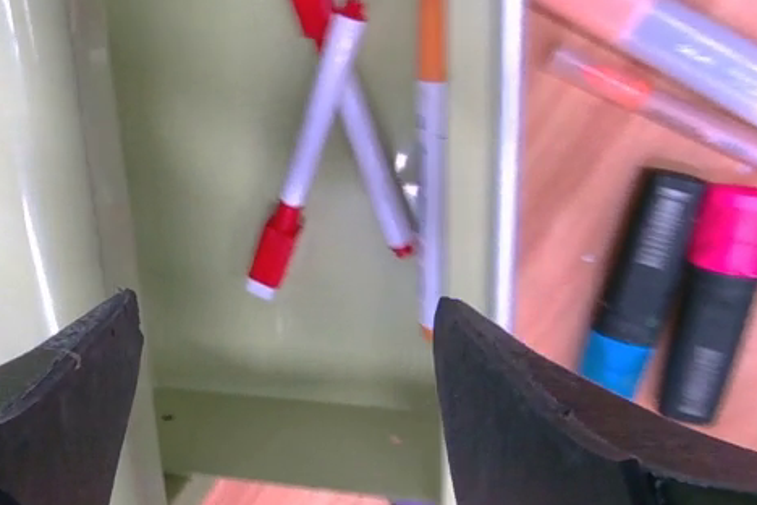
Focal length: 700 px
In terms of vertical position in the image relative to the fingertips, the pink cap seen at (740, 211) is further up.
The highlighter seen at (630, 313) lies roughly 20.1cm from the fingertips.
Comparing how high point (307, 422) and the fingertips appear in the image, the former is lower.
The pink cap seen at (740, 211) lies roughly 21.0cm from the fingertips.
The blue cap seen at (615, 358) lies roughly 20.8cm from the fingertips.
